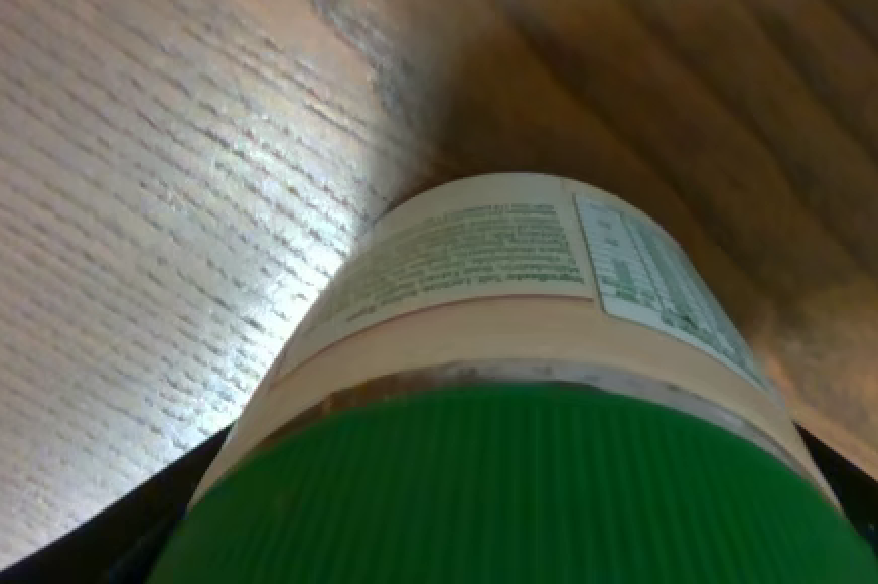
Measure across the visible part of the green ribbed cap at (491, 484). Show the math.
Actual size ~ 5.2 cm
Edges: (220, 484), (808, 484)
Apparent size = 808 - 220 = 588 px
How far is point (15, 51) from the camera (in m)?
0.10
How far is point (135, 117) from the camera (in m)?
0.11
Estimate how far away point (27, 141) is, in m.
0.11
